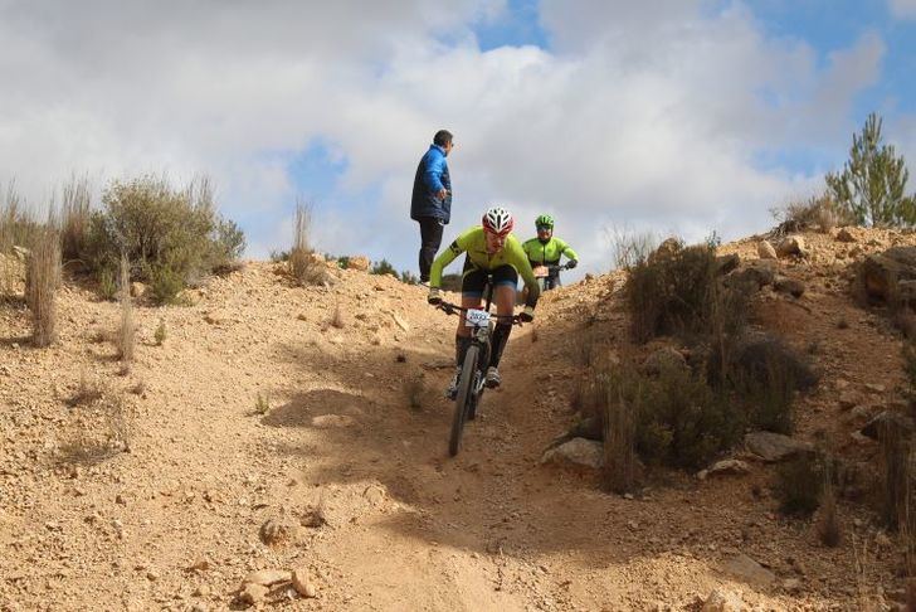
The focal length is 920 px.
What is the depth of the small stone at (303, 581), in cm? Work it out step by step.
Endpoints: (295, 569), (310, 598)
Physical size ≈ 18.8 cm
Size in pixels = √((310 − 295)² + (598 − 569)²) = 33 px
Distance = focal length × physical size / size in pixels = 920 × 18.8 / 33 = 524.1 cm
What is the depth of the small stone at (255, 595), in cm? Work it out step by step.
Endpoints: (239, 593), (267, 593)
Physical size ≈ 15.9 cm
Size in pixels = 267 − 239 = 28 px
Distance = focal length × physical size / size in pixels = 920 × 15.9 / 28 = 522.4 cm
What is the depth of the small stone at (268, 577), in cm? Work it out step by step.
Endpoints: (244, 579), (291, 579)
Physical size ≈ 27.3 cm
Size in pixels = 291 − 244 = 47 px
Distance = focal length × physical size / size in pixels = 920 × 27.3 / 47 = 534.4 cm
